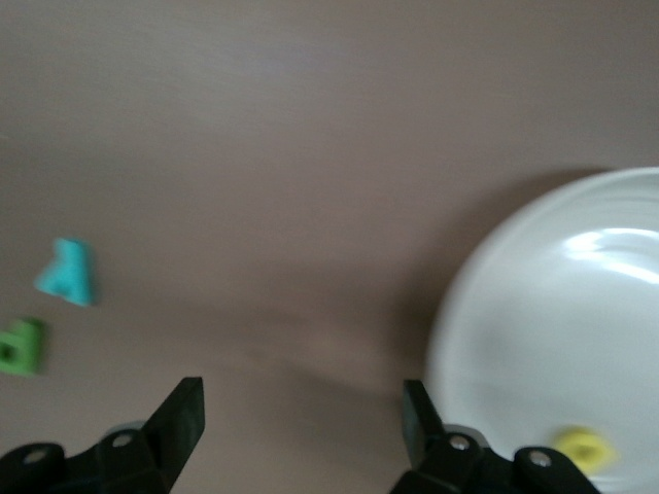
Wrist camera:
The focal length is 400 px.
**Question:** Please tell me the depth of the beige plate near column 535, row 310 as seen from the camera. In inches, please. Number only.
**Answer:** 8.3

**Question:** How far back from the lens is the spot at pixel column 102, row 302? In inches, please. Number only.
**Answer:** 8.7

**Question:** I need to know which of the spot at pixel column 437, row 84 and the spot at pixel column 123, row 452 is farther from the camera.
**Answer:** spot at pixel column 437, row 84

